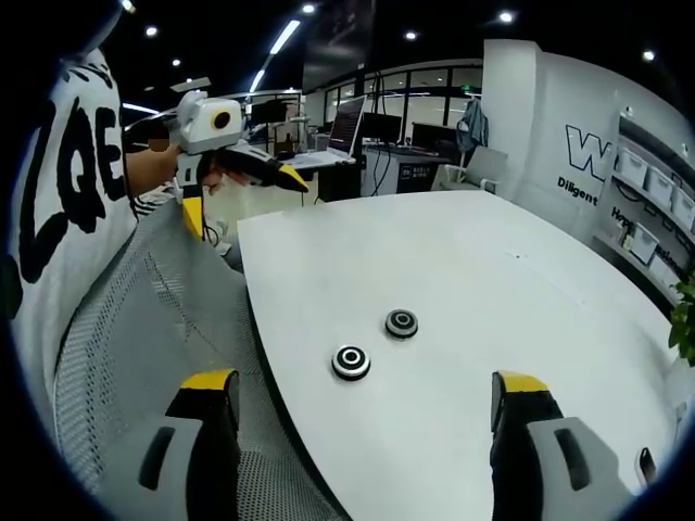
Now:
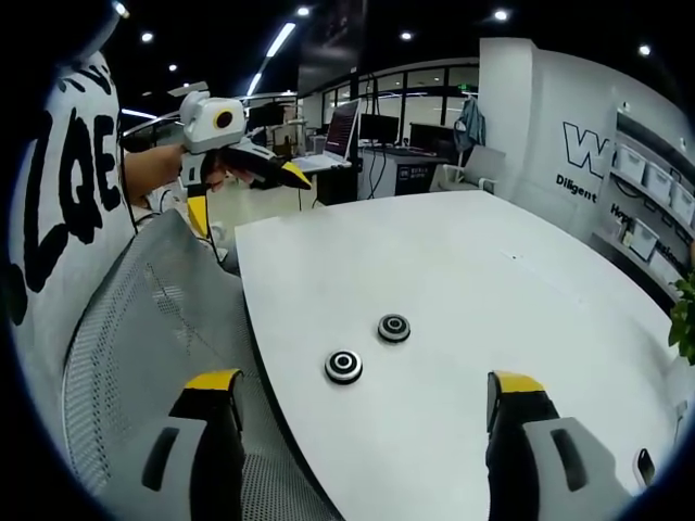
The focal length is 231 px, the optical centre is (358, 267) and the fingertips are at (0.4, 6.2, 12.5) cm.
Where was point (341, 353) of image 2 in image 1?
[349, 348]
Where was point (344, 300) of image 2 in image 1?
[350, 295]
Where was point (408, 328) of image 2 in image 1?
[416, 324]
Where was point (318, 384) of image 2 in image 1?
[324, 380]
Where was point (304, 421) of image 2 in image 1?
[309, 418]
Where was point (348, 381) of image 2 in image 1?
[355, 377]
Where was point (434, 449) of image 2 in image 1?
[442, 447]
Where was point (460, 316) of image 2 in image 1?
[466, 313]
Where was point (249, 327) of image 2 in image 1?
[252, 323]
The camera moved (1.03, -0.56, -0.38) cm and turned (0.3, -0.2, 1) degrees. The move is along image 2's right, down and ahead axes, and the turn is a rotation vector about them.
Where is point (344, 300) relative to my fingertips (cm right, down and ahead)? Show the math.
Match in image 1: (350, 295)
Lens distortion: small
Without the rotation = (350, 295) rotated by (-0.3, 0.2, -1) degrees = (351, 296)
Parallax in x = 351 − 344 = 7 px, too small to triangulate
Depth by eye ≈ 35.1 cm
Right of the camera = (x − centre x) × depth / focal length = (344 − 358) × 35.1 / 231 = -2.1 cm
Down from the camera = (y − centre y) × depth / focal length = (300 − 267) × 35.1 / 231 = 5.0 cm
From the fingertips = (right, down, depth) − fingertips = (-2.1, 5.0, 35.1) − (0.4, 6.2, 12.5) = (-2.5, -1.2, 22.6) cm
Between the fingers? no
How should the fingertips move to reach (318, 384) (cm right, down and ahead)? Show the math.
Match in image 1: (324, 380)
Lens distortion: small
Without the rotation = (324, 380) rotated by (-0.3, 0.2, -1) degrees = (327, 382)
Parallax in x = 327 − 318 = 9 px, too small to triangulate
Depth by eye ≈ 23.3 cm
Right of the camera ≈ -4.5 cm
Down from the camera ≈ 13.2 cm
From the fingertips = (right, down, depth) − fingertips = (-4.5, 13.2, 23.3) − (0.4, 6.2, 12.5) = (-4.9, 7.0, 10.8) cm
Between the fingers? no
